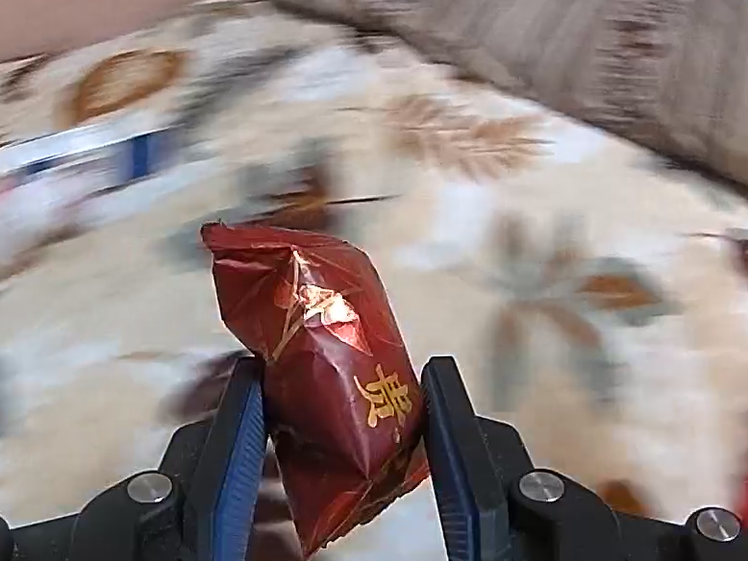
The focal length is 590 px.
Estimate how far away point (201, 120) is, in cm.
46.4
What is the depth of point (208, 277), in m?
0.329
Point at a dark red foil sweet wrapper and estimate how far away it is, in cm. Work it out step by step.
Location: (304, 300)
Edges: (264, 389), (403, 343)
Size in pixels = sqrt((403 - 264)**2 + (389 - 343)**2) = 146 px
Real size ~ 2.8 cm
Depth = focal length * real size / size in pixels = 590 * 2.8 / 146 = 11.3 cm
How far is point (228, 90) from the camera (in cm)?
50.6
